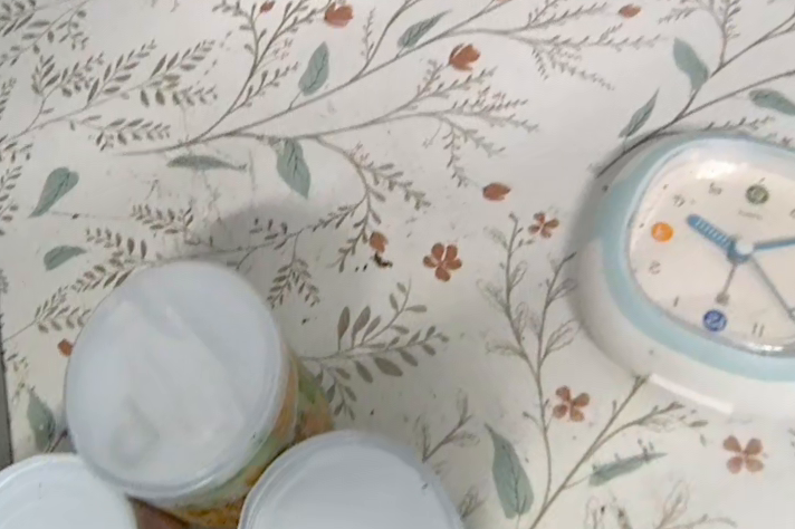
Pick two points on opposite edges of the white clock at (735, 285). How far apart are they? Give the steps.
True span ≈ 9.7 cm
Edges: (702, 407), (773, 146)
Apparent span = √((773 − 702)² + (407 − 146)²) = 270 px
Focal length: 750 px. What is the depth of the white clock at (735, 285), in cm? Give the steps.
Distance = focal length × true span / apparent span = 750 × 9.7 / 270 = 26.9 cm
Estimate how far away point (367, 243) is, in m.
0.34
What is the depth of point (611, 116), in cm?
34.2
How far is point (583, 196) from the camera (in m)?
0.33
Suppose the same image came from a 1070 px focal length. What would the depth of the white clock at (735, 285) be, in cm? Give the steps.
Distance = focal length × true span / apparent span = 1070 × 9.7 / 270 = 38.4 cm
